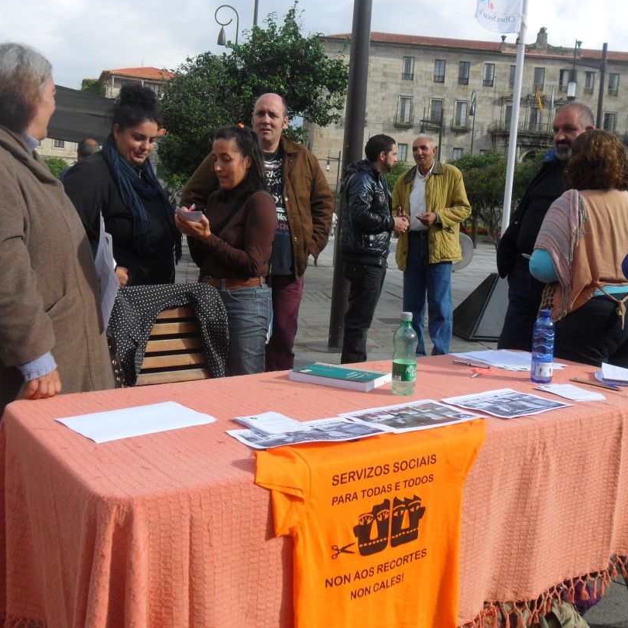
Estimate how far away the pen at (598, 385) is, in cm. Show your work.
Opposite edges: (570, 378), (621, 389)
Real size across the view ~ 18.8 cm
Apparent size = sqrt((621 - 570)**2 + (389 - 378)**2) = 52 px
Focal length ~ 730 px
Depth = focal length * real size / apparent size = 730 * 18.8 / 52 = 263.9 cm
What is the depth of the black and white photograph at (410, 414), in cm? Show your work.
Opposite edges: (342, 414), (477, 416)
Real size across the view ~ 37.6 cm
Apparent size = sqrt((477 - 342)**2 + (416 - 414)**2) = 135 px
Depth = focal length * real size / apparent size = 730 * 37.6 / 135 = 203.3 cm
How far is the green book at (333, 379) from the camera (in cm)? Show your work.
Opposite edges: (292, 370), (387, 384)
Real size across the view ~ 32.3 cm
Apparent size = sqrt((387 - 292)**2 + (384 - 370)**2) = 96 px
Depth = focal length * real size / apparent size = 730 * 32.3 / 96 = 245.6 cm
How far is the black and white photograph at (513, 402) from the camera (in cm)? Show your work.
Opposite edges: (447, 404), (568, 404)
Real size across the view ~ 37.7 cm
Apparent size = 568 - 447 = 121 px
Depth = focal length * real size / apparent size = 730 * 37.7 / 121 = 227.4 cm
